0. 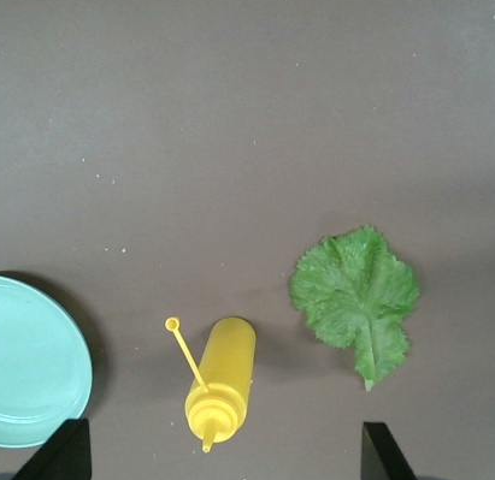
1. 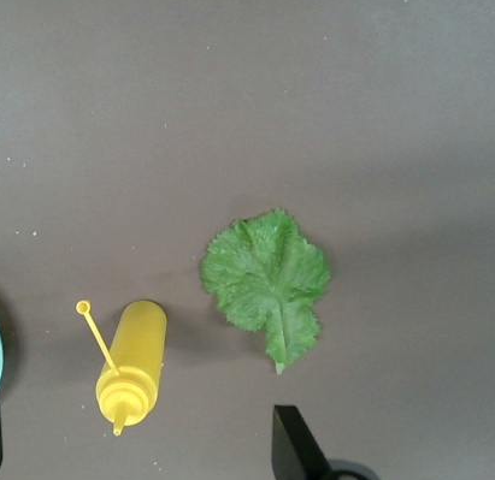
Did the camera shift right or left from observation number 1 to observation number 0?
left

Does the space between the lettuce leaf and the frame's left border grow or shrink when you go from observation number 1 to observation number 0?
grow

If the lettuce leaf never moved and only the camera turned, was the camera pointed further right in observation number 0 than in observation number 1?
no

